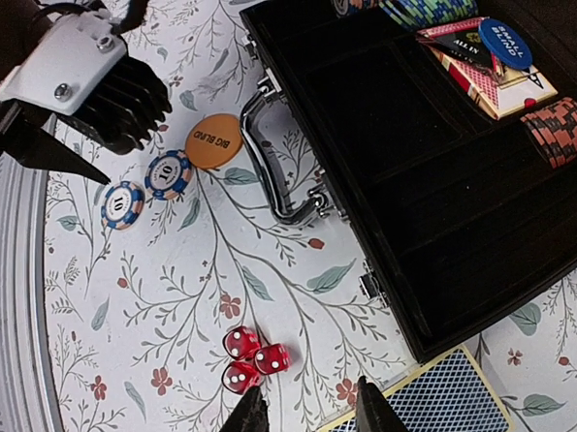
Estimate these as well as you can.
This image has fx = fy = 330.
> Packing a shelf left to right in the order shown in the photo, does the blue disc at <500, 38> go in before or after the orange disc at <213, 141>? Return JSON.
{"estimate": "after"}
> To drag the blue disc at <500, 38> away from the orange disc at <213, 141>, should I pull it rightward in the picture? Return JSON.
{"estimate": "yes"}
